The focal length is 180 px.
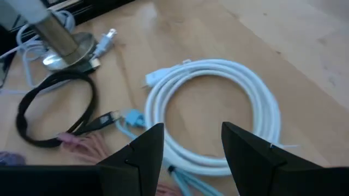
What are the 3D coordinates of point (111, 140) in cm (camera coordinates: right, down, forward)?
(-7.3, 4.8, 20.2)

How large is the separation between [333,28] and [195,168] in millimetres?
242

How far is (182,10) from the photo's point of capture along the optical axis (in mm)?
328

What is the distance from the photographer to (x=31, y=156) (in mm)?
215

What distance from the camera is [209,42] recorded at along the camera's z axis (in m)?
0.259

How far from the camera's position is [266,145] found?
7.2 centimetres

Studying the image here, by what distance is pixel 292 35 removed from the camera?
228 millimetres

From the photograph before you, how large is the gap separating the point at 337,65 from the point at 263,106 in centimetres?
10.0

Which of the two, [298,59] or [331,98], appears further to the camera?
[298,59]

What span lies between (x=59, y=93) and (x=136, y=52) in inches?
5.38

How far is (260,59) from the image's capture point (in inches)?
8.55

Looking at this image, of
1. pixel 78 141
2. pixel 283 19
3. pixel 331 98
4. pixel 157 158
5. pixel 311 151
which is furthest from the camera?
pixel 283 19

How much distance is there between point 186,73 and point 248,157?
5.97 inches

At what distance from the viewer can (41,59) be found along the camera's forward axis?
34.8 cm

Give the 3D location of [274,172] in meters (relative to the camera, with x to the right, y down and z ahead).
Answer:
(0.033, 0.024, 0.058)

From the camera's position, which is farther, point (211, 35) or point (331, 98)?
point (211, 35)

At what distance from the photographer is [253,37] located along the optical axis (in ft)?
0.794
